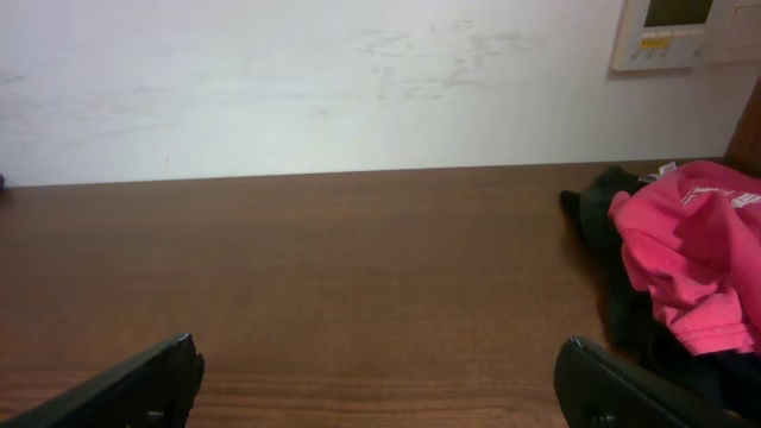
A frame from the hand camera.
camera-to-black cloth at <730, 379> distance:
24.4 cm
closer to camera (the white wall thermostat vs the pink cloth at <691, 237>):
The pink cloth
